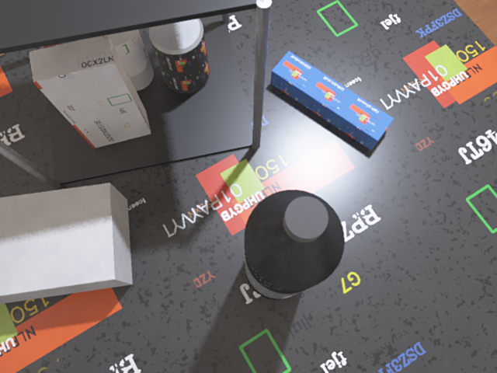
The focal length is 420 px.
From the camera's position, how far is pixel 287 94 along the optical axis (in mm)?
667

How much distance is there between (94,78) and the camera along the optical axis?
47.7 cm

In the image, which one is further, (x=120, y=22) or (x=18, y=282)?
(x=18, y=282)

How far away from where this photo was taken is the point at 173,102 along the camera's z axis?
0.66 meters

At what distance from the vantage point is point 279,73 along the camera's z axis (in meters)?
0.64

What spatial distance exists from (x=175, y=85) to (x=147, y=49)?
0.324 ft

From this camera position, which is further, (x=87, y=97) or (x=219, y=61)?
(x=219, y=61)

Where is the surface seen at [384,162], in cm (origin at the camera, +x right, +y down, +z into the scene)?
(20.6, -3.6, 63.5)

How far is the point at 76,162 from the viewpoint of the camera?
0.63 meters

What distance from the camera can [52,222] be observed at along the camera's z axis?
52.1cm

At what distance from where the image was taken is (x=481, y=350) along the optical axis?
55.7 centimetres

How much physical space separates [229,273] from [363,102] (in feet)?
1.04

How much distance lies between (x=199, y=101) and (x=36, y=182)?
0.890 feet

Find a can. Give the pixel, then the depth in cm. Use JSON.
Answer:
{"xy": [182, 54], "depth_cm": 56.2}

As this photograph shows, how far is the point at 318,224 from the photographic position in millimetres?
289

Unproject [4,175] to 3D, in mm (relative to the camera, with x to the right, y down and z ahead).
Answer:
(-365, -17, 627)

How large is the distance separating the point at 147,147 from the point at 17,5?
0.996ft

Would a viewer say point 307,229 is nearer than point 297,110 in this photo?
Yes

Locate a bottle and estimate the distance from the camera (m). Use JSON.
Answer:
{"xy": [291, 243], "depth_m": 0.312}
